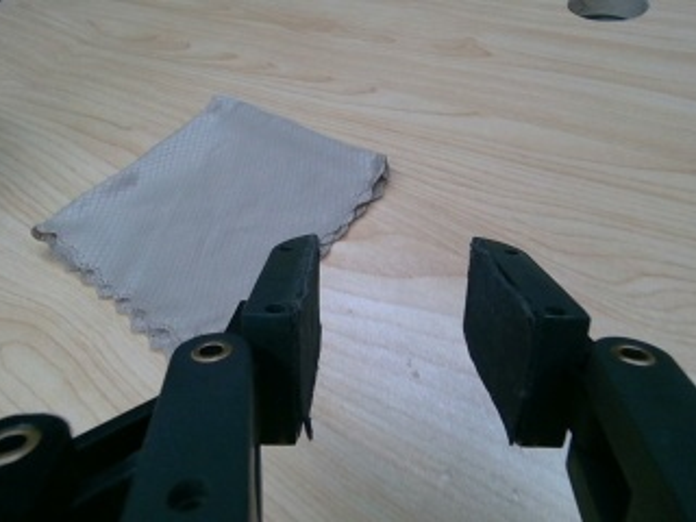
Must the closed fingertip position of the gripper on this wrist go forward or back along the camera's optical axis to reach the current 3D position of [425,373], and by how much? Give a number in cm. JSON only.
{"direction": "forward", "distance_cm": 5.1}

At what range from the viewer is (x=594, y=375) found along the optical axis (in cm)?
6.7

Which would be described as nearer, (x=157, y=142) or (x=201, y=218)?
(x=201, y=218)

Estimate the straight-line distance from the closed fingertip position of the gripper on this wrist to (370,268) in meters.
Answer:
0.08

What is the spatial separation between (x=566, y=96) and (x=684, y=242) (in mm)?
110

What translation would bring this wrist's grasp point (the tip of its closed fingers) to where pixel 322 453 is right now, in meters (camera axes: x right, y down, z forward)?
(-0.019, 0.055, 0.038)

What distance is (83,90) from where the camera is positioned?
0.34m

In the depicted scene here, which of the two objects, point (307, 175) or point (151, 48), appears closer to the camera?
point (307, 175)

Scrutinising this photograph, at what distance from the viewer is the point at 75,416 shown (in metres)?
0.17

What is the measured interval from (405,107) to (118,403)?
204 mm

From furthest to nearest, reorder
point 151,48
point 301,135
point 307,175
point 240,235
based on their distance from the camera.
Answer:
point 151,48, point 301,135, point 307,175, point 240,235

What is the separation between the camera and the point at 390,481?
14.2cm

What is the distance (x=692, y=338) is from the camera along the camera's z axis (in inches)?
6.17

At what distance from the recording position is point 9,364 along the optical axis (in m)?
0.19

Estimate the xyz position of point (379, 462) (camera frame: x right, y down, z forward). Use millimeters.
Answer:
(10, 62, 146)

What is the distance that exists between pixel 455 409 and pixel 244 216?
132 millimetres

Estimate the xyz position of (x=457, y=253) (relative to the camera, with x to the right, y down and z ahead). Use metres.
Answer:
(0.045, -0.003, 0.195)

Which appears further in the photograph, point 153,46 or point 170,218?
point 153,46

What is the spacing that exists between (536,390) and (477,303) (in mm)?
23

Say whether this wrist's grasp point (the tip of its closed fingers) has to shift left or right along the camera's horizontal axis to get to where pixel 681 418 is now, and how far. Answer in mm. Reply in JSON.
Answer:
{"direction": "right", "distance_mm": 29}

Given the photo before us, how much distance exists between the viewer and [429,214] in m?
0.21

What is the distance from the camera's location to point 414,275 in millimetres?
191

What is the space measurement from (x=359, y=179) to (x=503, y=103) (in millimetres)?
96

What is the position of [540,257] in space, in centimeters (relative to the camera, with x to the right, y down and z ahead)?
(7.7, -0.1, 18.7)

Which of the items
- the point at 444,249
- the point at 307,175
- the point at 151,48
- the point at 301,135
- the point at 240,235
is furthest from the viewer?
the point at 151,48

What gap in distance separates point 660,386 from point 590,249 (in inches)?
5.46

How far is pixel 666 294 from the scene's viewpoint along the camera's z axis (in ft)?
0.55
